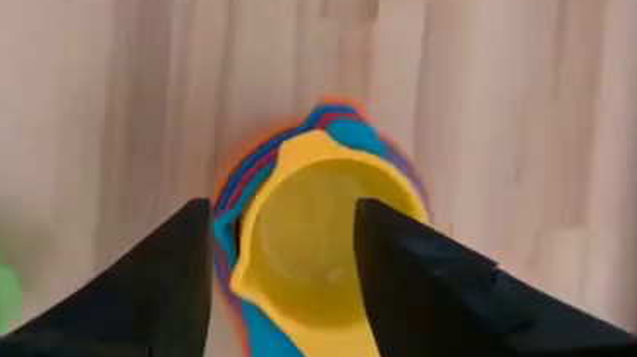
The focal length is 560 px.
| gripper lateral delta to the yellow measuring cup | 0.009 m to the right. |
| forward gap from fingertips along the tool axis to the yellow measuring cup | 0.070 m. |
